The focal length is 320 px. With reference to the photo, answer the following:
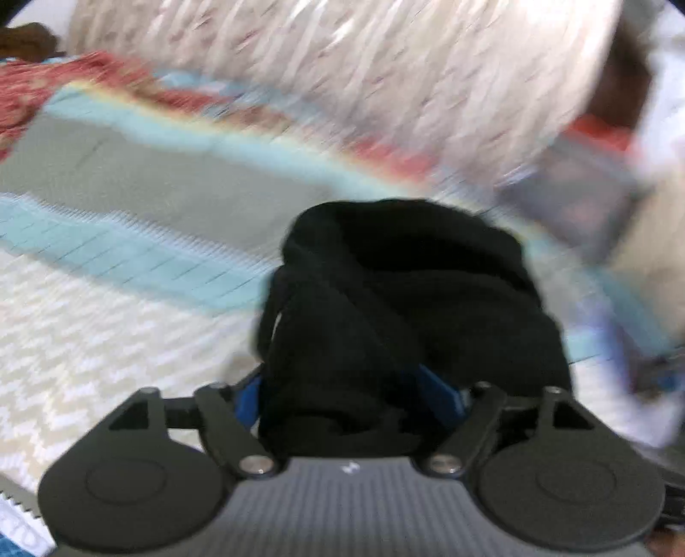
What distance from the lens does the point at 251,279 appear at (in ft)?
1.218

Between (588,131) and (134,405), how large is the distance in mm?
1403

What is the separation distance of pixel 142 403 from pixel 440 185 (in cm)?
74.9

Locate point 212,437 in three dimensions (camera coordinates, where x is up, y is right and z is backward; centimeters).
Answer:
(-3.5, -3.3, -6.7)

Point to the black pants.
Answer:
[411,291]

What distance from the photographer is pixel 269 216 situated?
0.428 m

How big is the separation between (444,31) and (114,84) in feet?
3.420

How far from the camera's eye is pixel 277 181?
1.548ft

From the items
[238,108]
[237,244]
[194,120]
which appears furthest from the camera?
[238,108]

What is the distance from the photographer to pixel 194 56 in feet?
2.394

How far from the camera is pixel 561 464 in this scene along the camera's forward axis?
5.2 centimetres

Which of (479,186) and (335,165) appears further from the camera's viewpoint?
(479,186)

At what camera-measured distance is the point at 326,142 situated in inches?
25.20

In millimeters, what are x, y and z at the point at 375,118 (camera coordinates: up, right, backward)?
(622, 90, -1008)

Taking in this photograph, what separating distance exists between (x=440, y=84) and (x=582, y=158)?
58.2 centimetres

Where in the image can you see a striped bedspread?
(129, 193)

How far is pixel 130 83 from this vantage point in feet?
1.800

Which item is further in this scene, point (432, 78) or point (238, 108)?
point (432, 78)

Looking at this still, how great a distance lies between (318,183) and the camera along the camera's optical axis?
0.505 metres
